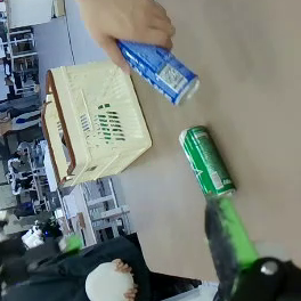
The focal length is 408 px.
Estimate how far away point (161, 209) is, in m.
1.032
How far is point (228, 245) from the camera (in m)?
0.108
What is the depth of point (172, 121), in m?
0.860
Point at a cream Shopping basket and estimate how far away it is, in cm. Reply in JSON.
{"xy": [99, 118], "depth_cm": 98.8}
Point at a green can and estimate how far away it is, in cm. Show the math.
Location: (208, 161)
Endpoints: (192, 168), (221, 155)
Span in the image = sqrt((221 - 192)^2 + (168 - 155)^2) = 32 px
Real span: about 5.7 cm
Depth = focal length * real span / span in the image = 408 * 5.7 / 32 = 72.7 cm
